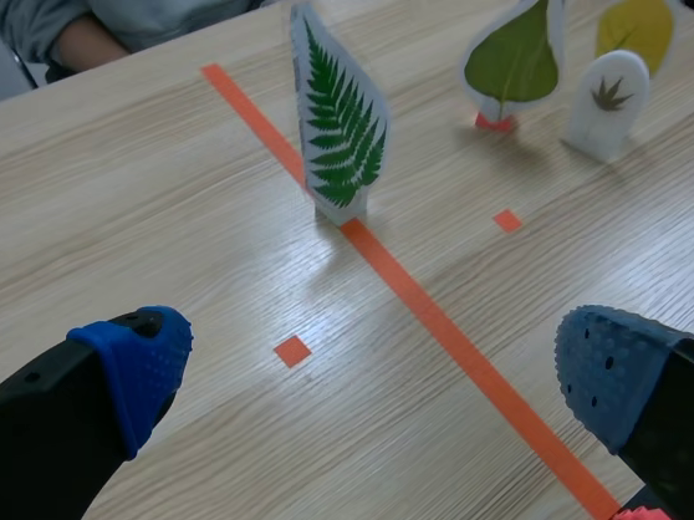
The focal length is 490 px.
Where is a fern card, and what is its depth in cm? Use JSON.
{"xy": [343, 111], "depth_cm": 31.4}
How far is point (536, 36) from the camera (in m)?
0.39
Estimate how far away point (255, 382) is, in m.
0.34
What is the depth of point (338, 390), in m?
0.34
